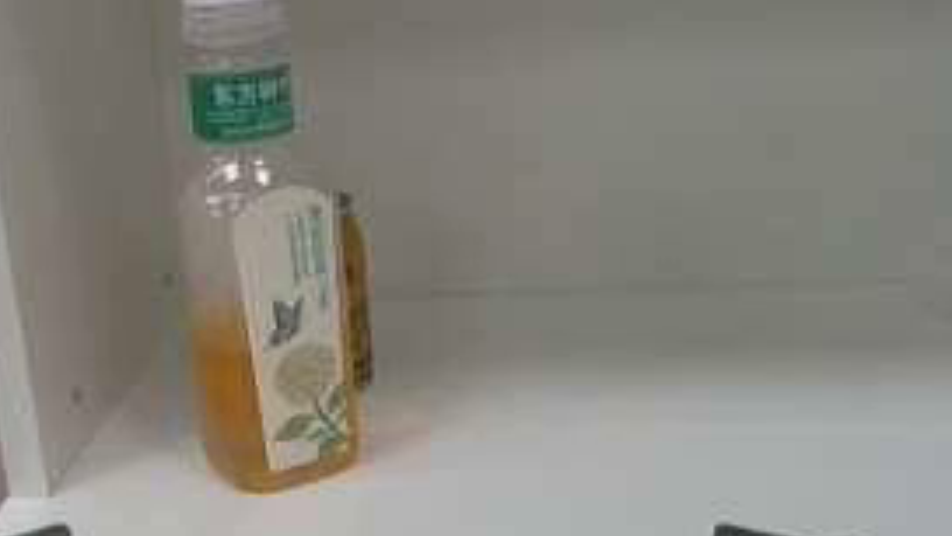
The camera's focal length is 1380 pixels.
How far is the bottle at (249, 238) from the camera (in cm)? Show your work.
Physical size ≈ 6.2 cm
Opposite edges: (182, 246), (336, 229)
Size in the image = √((336 - 182)² + (246 - 229)²) = 155 px
Distance from the camera = focal length × physical size / size in the image = 1380 × 6.2 / 155 = 55.2 cm
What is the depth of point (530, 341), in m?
0.709
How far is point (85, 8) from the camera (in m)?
0.656
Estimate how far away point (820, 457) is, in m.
0.564
